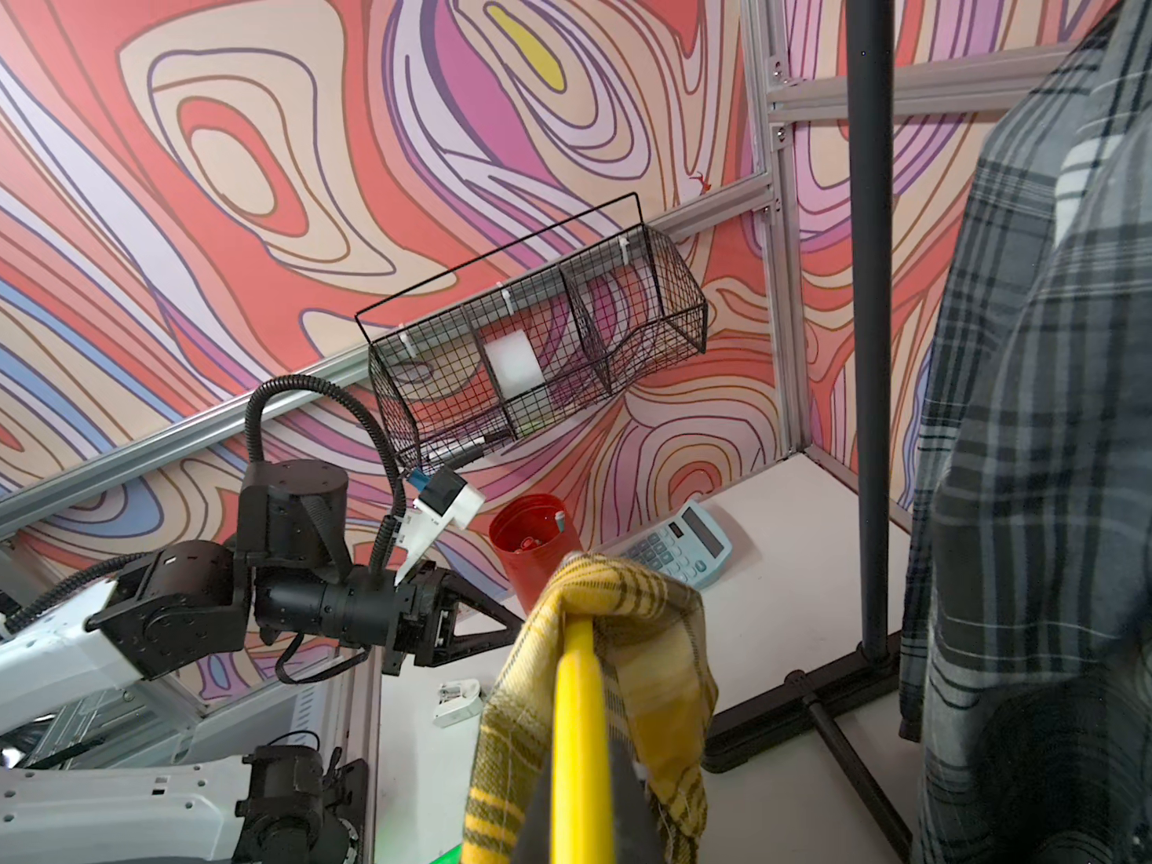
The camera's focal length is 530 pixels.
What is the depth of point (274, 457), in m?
0.661
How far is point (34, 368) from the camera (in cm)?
55.1
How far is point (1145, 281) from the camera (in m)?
0.132
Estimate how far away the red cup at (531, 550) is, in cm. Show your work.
True span ≈ 9.6 cm
Edges: (503, 564), (576, 530)
Span in pixels = √((576 − 503)² + (564 − 530)²) = 81 px
Distance from the camera = focal length × true span ÷ span in pixels = 530 × 9.6 ÷ 81 = 62.8 cm
